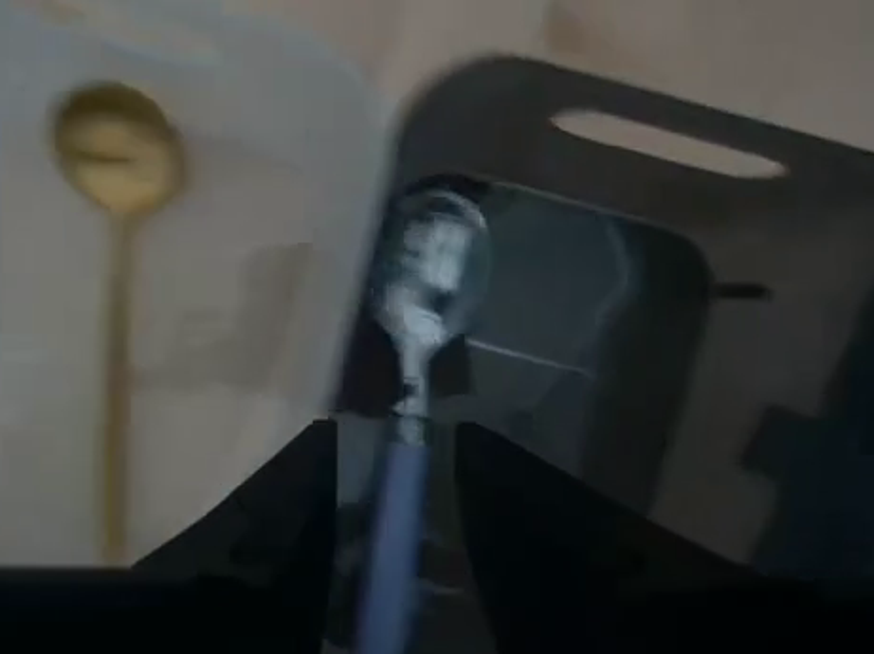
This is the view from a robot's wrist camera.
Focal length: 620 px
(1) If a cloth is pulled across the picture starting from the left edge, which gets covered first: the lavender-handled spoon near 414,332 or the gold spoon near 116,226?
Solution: the gold spoon
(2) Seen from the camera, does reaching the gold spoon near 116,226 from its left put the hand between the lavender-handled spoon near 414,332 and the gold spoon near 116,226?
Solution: no
